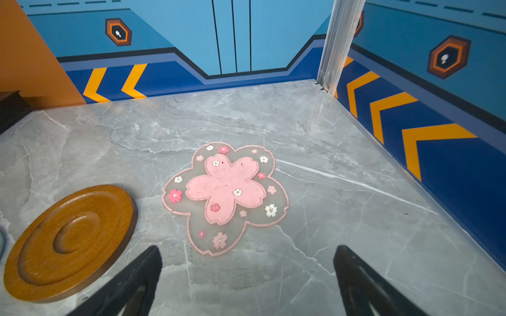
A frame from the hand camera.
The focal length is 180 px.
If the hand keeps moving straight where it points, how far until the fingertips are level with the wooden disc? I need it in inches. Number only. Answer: 2.5
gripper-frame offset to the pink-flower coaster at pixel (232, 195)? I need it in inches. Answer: 0.8 to the left / 2.1 down / 4.5 forward
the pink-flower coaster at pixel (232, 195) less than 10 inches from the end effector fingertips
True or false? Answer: True
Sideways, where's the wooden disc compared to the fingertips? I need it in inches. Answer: 7.3 to the left
